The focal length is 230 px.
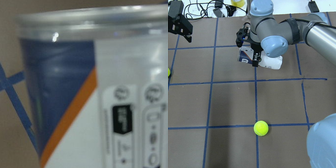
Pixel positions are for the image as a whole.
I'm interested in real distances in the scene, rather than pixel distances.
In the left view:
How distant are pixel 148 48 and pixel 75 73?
0.04 meters

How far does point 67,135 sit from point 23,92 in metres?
0.17

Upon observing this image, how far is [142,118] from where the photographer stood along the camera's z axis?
0.10 meters

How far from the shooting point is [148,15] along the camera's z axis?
4.94 inches

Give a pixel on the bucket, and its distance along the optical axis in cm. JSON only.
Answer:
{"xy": [119, 124], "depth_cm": 9.2}

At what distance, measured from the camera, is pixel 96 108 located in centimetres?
9.3

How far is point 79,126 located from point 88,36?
1.77 inches

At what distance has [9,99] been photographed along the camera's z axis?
0.26m

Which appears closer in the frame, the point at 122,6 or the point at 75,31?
the point at 75,31

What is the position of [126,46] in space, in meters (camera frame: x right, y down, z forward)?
(0.020, -0.018, 0.108)

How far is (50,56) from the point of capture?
0.400 ft

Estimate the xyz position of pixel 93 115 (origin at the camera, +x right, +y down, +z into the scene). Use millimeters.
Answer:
(4, 13, 92)

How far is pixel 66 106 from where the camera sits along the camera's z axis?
10.1 cm

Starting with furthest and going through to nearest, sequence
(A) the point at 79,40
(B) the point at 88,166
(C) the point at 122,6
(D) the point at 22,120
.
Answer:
1. (D) the point at 22,120
2. (C) the point at 122,6
3. (A) the point at 79,40
4. (B) the point at 88,166

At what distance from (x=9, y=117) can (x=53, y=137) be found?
0.584 feet

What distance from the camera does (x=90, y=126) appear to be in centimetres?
9.1

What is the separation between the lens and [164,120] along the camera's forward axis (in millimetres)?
113
